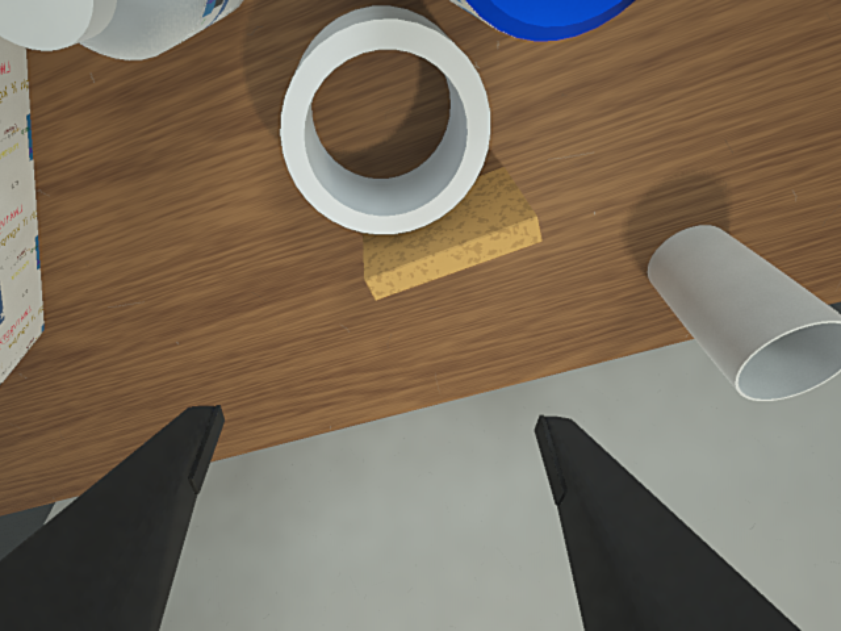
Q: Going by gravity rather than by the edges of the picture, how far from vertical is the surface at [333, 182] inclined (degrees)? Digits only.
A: 0
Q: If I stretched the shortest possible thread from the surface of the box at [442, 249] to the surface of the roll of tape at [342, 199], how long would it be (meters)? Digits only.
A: 0.008
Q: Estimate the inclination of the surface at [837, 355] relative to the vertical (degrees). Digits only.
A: 0
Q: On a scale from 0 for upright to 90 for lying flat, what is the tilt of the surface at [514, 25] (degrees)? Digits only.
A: 46
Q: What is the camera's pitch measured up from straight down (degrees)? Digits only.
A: 40
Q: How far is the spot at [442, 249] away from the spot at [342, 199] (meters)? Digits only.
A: 0.058
